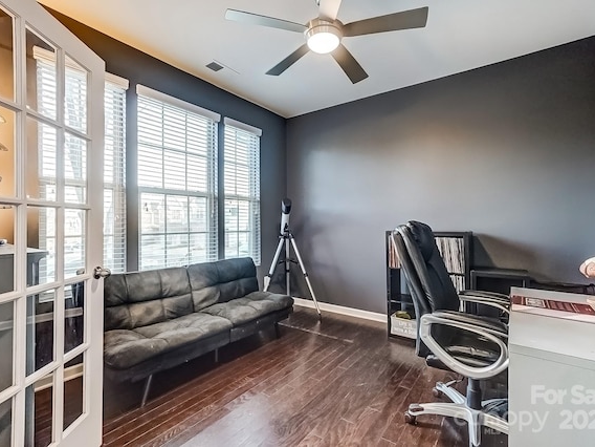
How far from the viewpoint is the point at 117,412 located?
196 cm

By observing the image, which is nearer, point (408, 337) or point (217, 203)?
point (408, 337)

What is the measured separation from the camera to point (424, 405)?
5.98 ft

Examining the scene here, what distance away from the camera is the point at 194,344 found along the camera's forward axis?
7.64ft

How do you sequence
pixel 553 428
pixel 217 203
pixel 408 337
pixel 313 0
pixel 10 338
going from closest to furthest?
pixel 553 428, pixel 10 338, pixel 313 0, pixel 408 337, pixel 217 203

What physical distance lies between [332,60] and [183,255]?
252 cm

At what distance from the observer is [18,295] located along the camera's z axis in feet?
3.85

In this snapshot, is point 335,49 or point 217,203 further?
point 217,203

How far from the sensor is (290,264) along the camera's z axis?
455 cm

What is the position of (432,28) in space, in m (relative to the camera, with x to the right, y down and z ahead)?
(1.11, -1.60, 2.48)

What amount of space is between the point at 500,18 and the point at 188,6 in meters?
2.38

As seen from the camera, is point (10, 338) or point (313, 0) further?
point (313, 0)

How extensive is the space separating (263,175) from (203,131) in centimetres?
107

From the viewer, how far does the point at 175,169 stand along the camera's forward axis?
3.24m

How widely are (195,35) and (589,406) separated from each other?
3239 millimetres

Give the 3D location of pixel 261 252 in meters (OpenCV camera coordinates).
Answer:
(-0.50, 0.41, 4.30)

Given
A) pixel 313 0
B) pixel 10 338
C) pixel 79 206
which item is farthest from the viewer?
pixel 313 0

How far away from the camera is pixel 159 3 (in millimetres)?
2233

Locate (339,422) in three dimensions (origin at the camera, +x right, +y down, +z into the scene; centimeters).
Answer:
(26, 122, 186)

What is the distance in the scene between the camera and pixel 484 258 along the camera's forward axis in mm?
3076

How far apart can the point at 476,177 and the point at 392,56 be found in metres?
1.50

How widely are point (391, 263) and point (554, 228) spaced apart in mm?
1506

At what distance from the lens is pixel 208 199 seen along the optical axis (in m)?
3.61
